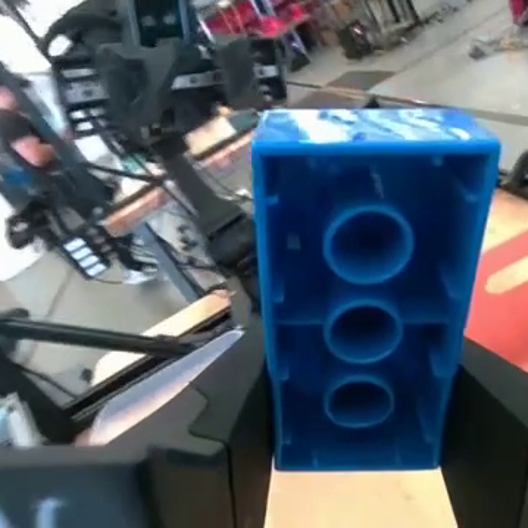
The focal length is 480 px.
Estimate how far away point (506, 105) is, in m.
2.969
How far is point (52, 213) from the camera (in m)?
1.850
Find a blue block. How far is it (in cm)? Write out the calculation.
Location: (377, 175)
Edge pixels: (261, 289), (471, 289)
Apparent size = 471 − 261 = 210 px
Real size ≈ 3.3 cm
Distance = focal length × real size ÷ apparent size = 480 × 3.3 ÷ 210 = 7.5 cm
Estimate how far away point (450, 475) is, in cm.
8.5
